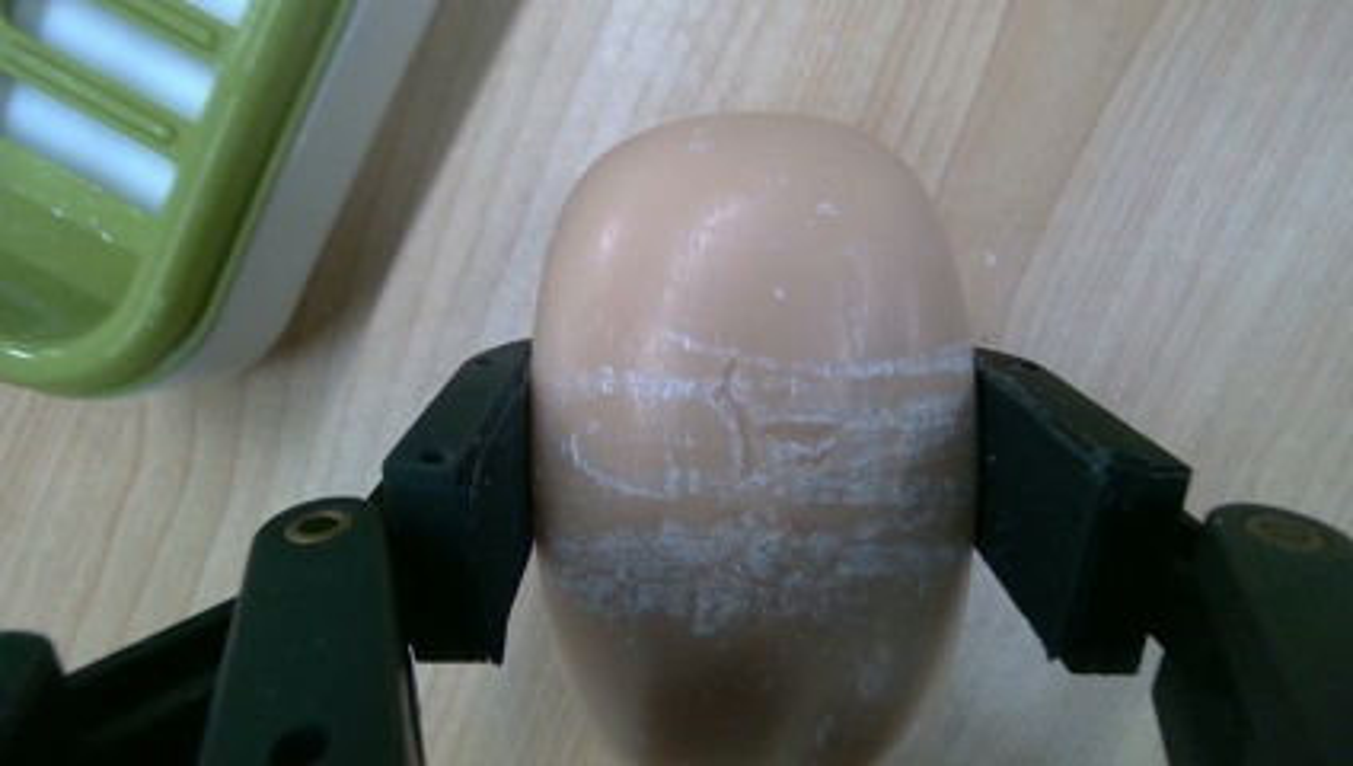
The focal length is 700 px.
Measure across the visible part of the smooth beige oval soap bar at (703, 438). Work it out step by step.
True span ≈ 4.9 cm
Opposite edges: (534, 438), (974, 438)
Span in the image = 974 − 534 = 440 px
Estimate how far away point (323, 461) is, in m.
0.13
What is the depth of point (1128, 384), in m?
0.12
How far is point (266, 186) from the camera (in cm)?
9.5
